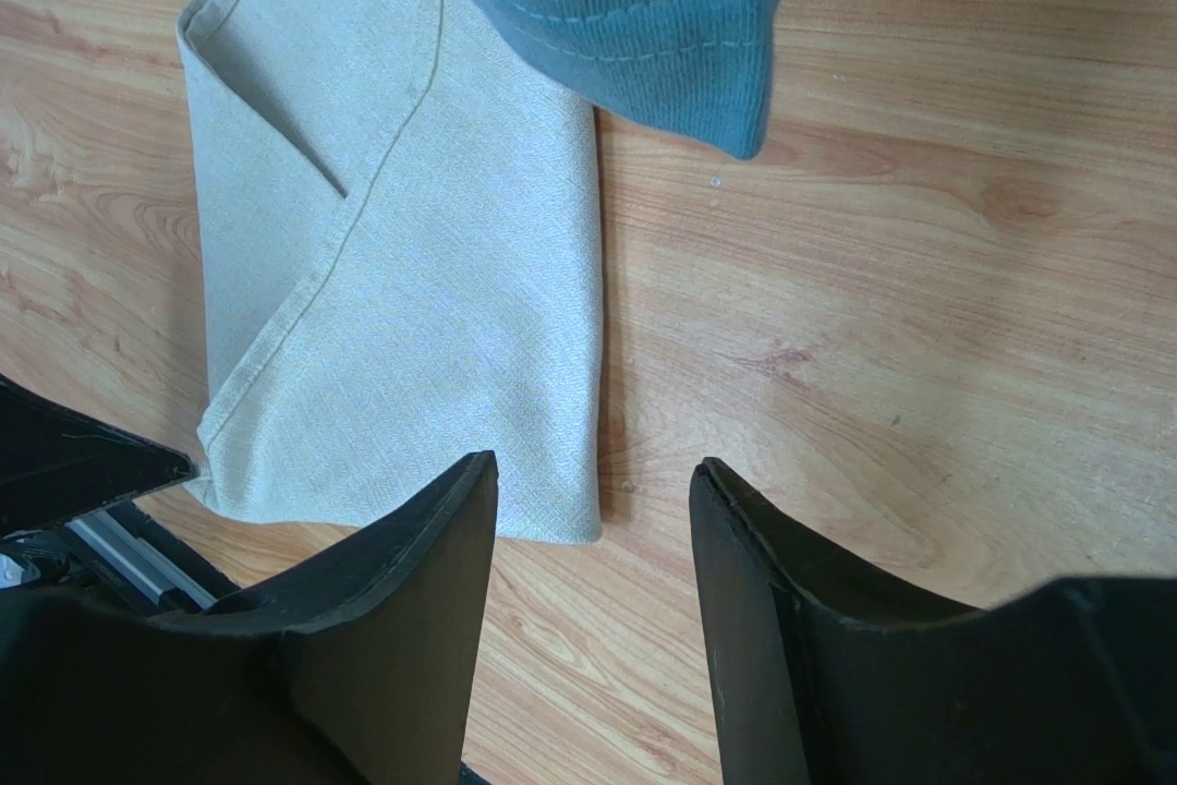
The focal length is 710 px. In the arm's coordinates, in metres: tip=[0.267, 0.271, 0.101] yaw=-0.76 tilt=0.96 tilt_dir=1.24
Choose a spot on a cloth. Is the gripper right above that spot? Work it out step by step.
Cloth: pixel (396, 154)
Where the gripper would land: (731, 433)
Error right in the image ≈ -0.140 m
Error up in the image ≈ 0.108 m
Image right, in the arm's axes = (cos(yaw), sin(yaw)) = (cos(-0.76), sin(-0.76)) = (0.725, -0.689)
Image up, in the arm's axes = (-sin(yaw), cos(yaw)) = (0.689, 0.725)
Move = error right × image right + error up × image up = -0.140 × (0.725, -0.689) + 0.108 × (0.689, 0.725) = (-0.027, 0.175) m
Target = tip + move = (0.267, 0.271) + (-0.027, 0.175) = (0.240, 0.446) m
Distance to move = √((-0.027)² + 0.175²) = 0.177 m
Lined up (within 0.02 m)? 0.177 ≥ 0.02, so no
